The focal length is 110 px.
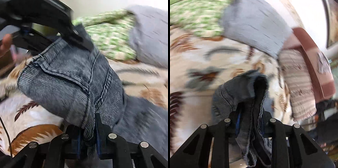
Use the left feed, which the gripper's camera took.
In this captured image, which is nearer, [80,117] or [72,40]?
[80,117]

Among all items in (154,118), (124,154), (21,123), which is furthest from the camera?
(21,123)

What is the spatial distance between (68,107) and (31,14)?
0.331ft

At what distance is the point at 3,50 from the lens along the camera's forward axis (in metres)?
0.091

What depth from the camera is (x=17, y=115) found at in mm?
248

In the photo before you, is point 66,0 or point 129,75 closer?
point 129,75

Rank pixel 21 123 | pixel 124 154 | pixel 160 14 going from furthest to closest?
pixel 160 14, pixel 21 123, pixel 124 154

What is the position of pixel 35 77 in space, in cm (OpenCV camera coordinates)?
(-4.0, -0.5, 8.0)

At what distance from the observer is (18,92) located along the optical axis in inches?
12.99

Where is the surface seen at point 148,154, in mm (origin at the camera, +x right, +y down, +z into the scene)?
(43, 46, 48)

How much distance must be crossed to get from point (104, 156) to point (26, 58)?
2.172 ft

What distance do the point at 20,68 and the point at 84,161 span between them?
45.5cm

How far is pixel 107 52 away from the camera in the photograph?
525 millimetres

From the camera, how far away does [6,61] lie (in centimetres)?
61.9

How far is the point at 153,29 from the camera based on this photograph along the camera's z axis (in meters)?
0.400

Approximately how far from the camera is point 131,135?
183 millimetres

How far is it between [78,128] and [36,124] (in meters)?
0.192

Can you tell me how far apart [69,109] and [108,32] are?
0.563 metres

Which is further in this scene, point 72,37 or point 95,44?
point 95,44

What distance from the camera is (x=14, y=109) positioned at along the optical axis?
266mm

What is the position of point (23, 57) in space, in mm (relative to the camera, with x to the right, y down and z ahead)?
(-396, -176, 592)

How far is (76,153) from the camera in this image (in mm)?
61

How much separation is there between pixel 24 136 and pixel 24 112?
74 millimetres
